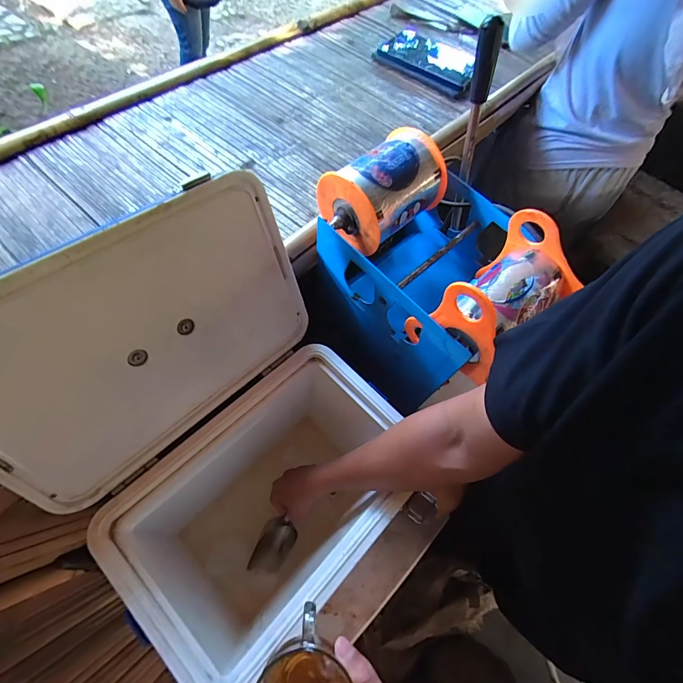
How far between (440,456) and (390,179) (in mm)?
332

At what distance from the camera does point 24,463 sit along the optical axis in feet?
1.138

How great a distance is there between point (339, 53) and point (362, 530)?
3.105 ft

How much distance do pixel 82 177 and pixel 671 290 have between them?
73.1 cm

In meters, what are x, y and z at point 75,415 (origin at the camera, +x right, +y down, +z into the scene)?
(-0.269, 0.075, 0.368)

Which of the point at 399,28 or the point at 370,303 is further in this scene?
the point at 399,28

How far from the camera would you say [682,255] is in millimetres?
195

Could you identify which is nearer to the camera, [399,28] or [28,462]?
[28,462]

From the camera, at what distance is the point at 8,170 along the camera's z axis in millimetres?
573

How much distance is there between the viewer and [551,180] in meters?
0.890

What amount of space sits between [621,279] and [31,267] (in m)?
0.438

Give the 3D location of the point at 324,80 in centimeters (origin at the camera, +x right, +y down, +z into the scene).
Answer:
(-3.5, -53.6, 74.7)

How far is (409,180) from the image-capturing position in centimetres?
46.8

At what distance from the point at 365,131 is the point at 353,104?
76 millimetres

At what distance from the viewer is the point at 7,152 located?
0.587m

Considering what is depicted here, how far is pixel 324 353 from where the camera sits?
546 mm

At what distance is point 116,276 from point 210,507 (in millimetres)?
475

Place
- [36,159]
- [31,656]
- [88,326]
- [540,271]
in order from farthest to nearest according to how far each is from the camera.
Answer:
[36,159] → [31,656] → [540,271] → [88,326]

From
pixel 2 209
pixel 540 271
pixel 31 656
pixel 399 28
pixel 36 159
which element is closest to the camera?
pixel 540 271

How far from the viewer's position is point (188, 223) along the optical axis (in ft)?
1.239

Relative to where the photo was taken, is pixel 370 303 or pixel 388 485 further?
pixel 370 303

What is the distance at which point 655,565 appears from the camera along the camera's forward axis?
0.222 m

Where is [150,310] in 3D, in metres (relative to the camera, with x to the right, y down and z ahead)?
(-0.198, -0.032, 0.377)
